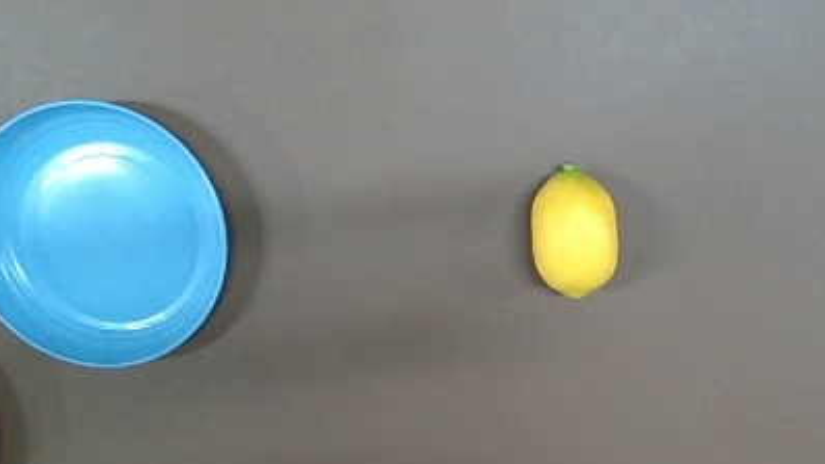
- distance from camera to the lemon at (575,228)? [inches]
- Looks like 21.3 in.
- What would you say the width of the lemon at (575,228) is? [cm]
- I'd say 6.2 cm.
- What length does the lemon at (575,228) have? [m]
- close to 0.092 m
